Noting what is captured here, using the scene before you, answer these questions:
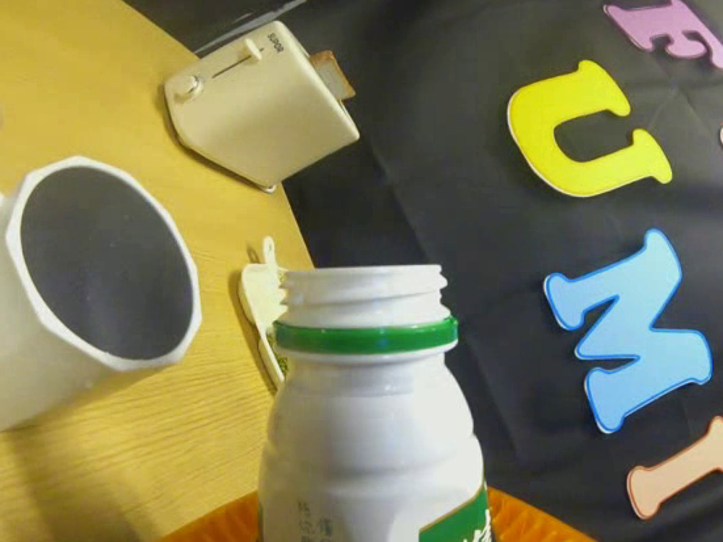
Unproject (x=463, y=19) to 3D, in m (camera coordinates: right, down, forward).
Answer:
(0.187, -0.573, 0.685)

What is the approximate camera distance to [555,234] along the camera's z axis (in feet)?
2.114

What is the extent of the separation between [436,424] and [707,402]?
815 mm

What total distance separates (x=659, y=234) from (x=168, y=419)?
0.748m

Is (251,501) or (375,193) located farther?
(375,193)

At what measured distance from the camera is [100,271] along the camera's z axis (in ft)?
0.441

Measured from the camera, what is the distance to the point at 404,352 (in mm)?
81

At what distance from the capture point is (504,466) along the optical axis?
2.110 ft

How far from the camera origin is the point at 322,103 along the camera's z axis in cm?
42.4

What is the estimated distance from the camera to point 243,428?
26.6cm

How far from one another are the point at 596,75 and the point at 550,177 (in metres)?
0.274

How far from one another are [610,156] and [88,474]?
80.1 cm

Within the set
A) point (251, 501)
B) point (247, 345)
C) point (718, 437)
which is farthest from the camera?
point (718, 437)

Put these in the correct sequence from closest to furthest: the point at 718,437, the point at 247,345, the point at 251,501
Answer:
the point at 251,501
the point at 247,345
the point at 718,437

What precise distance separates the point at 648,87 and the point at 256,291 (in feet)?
2.624

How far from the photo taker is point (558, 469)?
2.038 ft

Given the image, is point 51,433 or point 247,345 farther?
point 247,345

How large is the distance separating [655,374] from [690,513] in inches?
15.71

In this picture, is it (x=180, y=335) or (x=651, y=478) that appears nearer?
(x=180, y=335)

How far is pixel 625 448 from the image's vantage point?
59.6 cm

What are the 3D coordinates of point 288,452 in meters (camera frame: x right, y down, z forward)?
(-0.016, 0.043, 0.082)

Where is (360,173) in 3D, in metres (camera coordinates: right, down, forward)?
(-0.003, -0.191, 0.717)

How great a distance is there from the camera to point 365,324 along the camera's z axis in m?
0.082
